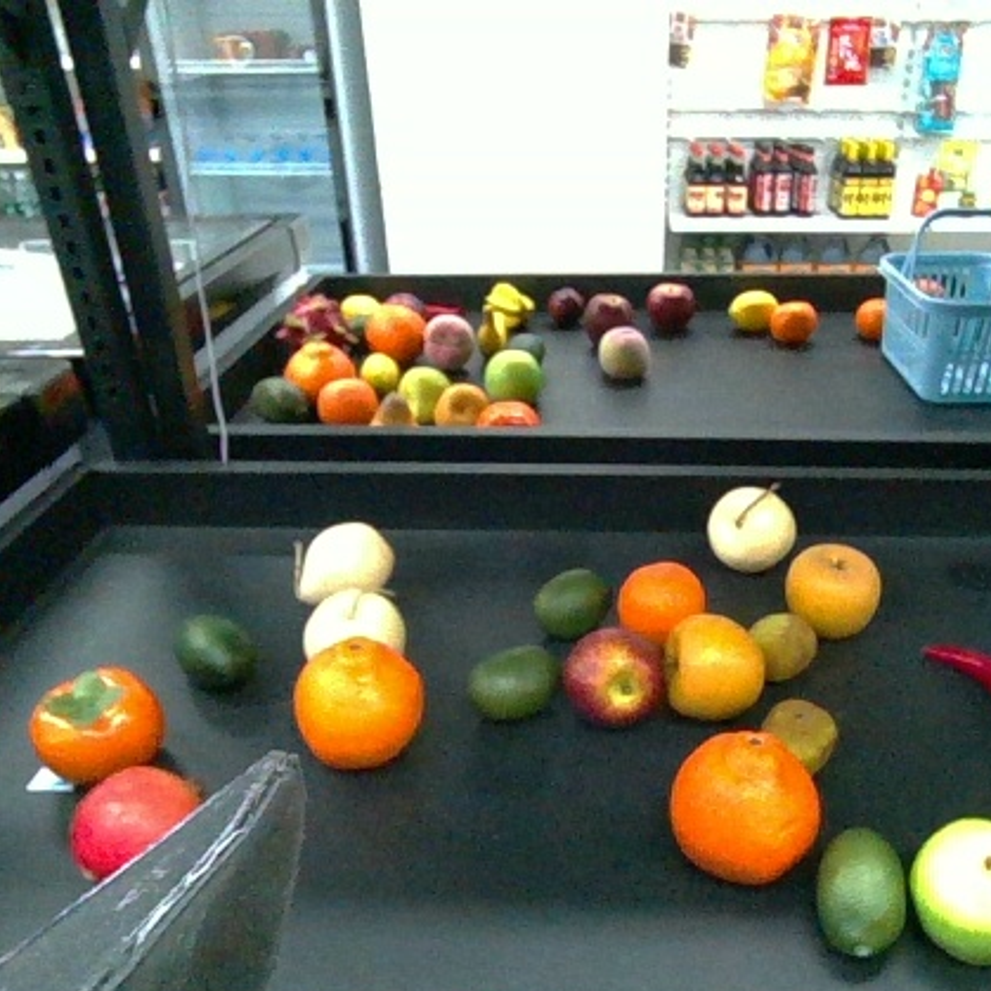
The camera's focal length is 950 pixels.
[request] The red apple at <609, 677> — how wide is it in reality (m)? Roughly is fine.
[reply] 0.08 meters.
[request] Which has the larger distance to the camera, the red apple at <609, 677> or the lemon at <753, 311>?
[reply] The lemon.
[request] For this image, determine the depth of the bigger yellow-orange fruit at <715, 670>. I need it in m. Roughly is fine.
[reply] 0.73 meters.
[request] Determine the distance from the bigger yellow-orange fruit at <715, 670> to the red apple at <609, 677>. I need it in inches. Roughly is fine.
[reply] 3 inches.
